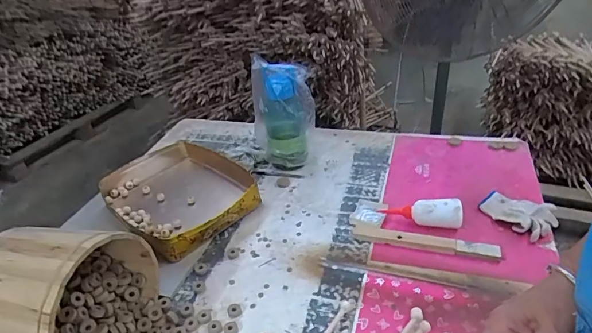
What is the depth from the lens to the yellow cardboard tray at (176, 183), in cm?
103.0
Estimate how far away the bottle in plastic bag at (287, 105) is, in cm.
109.9
